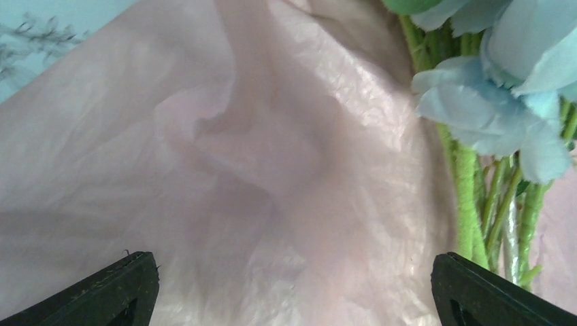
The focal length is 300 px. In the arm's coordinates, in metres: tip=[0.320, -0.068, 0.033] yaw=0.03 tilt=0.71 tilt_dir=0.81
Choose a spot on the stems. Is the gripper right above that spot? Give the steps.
Stems: pixel (469, 197)
Where the gripper would land: (264, 252)
Gap right in the picture ≈ 0.086 m
Gap up in the picture ≈ 0.019 m
Picture right, in the arm's axes = (cos(yaw), sin(yaw)) = (cos(0.03), sin(0.03)) = (1.000, 0.030)
Picture up, in the arm's axes = (-sin(yaw), cos(yaw)) = (-0.030, 1.000)
Move = gap right × picture right + gap up × picture up = 0.086 × (1.000, 0.030) + 0.019 × (-0.030, 1.000) = (0.085, 0.022) m
Goal = tip + move = (0.320, -0.068) + (0.085, 0.022) = (0.405, -0.046) m
Length of the move = √(0.085² + 0.022²) = 0.088 m
Lined up (within 0.02 m)? 0.088 ≥ 0.02, so no
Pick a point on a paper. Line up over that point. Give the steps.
Paper: pixel (272, 170)
Where the gripper would land: (264, 252)
Gap right in the picture ≈ 0.004 m
Gap up in the picture ≈ 0.033 m
Picture right, in the arm's axes = (cos(yaw), sin(yaw)) = (cos(0.03), sin(0.03)) = (1.000, 0.030)
Picture up, in the arm's axes = (-sin(yaw), cos(yaw)) = (-0.030, 1.000)
Move = gap right × picture right + gap up × picture up = 0.004 × (1.000, 0.030) + 0.033 × (-0.030, 1.000) = (0.003, 0.033) m
Goal = tip + move = (0.320, -0.068) + (0.003, 0.033) = (0.323, -0.035) m
Length of the move = √(0.003² + 0.033²) = 0.033 m
Lined up before the move (within 0.02 m)? 0.033 ≥ 0.02, so no
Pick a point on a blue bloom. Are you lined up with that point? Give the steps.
Blue bloom: pixel (504, 102)
Where the gripper would land: (264, 252)
Gap right in the picture ≈ 0.060 m
Gap up in the picture ≈ 0.053 m
Picture right, in the arm's axes = (cos(yaw), sin(yaw)) = (cos(0.03), sin(0.03)) = (1.000, 0.030)
Picture up, in the arm's axes = (-sin(yaw), cos(yaw)) = (-0.030, 1.000)
Move = gap right × picture right + gap up × picture up = 0.060 × (1.000, 0.030) + 0.053 × (-0.030, 1.000) = (0.058, 0.055) m
Goal = tip + move = (0.320, -0.068) + (0.058, 0.055) = (0.378, -0.013) m
Length of the move = √(0.058² + 0.055²) = 0.080 m
Lined up (within 0.02 m)? 0.080 ≥ 0.02, so no
